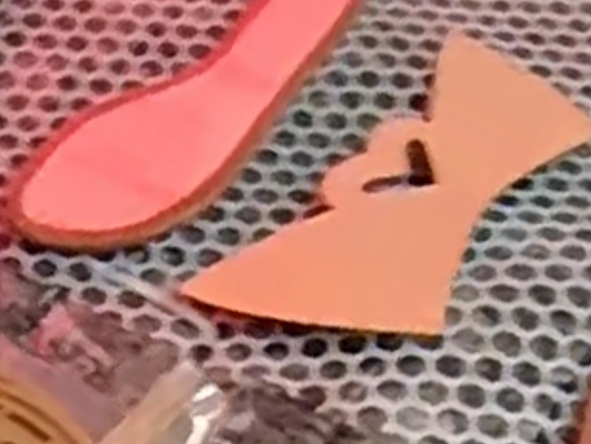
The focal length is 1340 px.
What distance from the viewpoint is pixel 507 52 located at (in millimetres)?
682

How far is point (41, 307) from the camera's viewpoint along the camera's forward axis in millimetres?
553

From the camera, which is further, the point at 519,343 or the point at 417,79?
the point at 417,79

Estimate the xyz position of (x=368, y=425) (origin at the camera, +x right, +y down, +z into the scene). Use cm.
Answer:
(2.8, 7.8, 51.3)

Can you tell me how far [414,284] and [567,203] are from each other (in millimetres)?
92

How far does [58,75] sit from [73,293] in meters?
0.133

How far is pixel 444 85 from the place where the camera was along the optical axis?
649 millimetres

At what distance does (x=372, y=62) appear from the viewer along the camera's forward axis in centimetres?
66.4

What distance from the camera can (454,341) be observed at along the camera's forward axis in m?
0.535

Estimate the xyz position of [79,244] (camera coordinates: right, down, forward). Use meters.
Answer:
(-0.093, 0.009, 0.571)

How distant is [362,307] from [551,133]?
0.144 meters

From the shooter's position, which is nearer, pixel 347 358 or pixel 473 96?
pixel 347 358

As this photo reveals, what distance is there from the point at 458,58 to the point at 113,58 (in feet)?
0.551

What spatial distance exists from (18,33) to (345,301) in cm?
22.4

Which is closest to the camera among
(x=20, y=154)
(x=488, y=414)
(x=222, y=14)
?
(x=488, y=414)

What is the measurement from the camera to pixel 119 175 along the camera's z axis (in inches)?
23.27

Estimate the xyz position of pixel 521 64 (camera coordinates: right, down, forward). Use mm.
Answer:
(110, -77, 668)

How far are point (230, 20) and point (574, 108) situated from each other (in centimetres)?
17.3

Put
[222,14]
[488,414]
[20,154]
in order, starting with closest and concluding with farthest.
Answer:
1. [488,414]
2. [20,154]
3. [222,14]

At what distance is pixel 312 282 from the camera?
0.564 m

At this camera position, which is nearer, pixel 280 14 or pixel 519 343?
pixel 519 343

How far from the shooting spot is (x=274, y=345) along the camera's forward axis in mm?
543

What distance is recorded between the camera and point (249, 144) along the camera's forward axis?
0.612 meters
